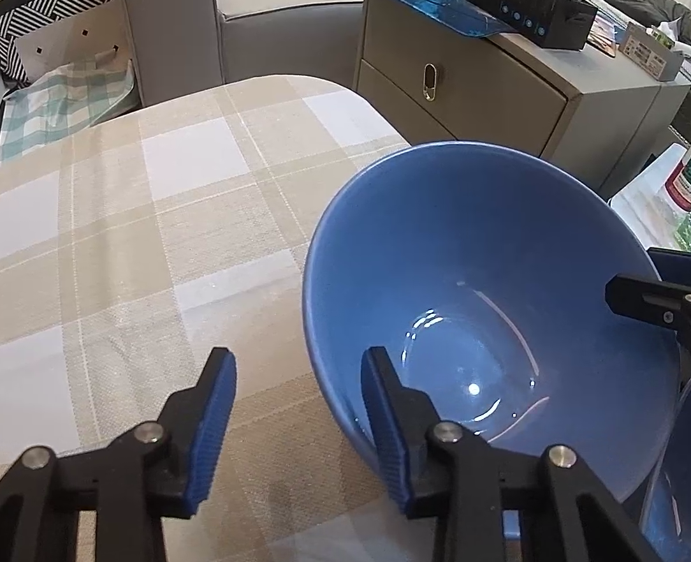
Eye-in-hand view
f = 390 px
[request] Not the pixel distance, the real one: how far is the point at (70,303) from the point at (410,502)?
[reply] Approximately 0.222m
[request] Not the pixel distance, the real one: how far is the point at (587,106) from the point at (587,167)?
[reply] Approximately 0.188m
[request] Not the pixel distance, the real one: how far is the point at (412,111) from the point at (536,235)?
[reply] Approximately 0.490m
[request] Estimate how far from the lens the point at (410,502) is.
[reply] Approximately 0.069m
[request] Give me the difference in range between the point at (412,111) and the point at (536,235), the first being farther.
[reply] Approximately 0.416m
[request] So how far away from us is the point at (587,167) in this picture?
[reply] Approximately 0.515m
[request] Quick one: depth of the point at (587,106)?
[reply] Approximately 0.358m
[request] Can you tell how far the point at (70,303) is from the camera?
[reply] Approximately 0.195m
